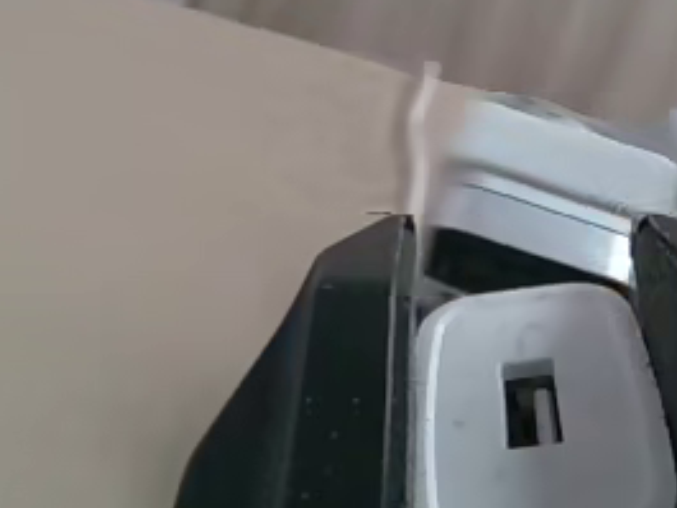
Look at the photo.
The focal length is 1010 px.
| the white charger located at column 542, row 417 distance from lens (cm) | 8.0 |
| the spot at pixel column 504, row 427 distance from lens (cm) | 8.0 |
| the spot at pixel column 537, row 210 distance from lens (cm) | 17.3 |
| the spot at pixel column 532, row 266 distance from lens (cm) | 17.3 |
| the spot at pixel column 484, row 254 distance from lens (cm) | 17.6 |
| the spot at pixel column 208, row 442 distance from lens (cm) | 7.3 |
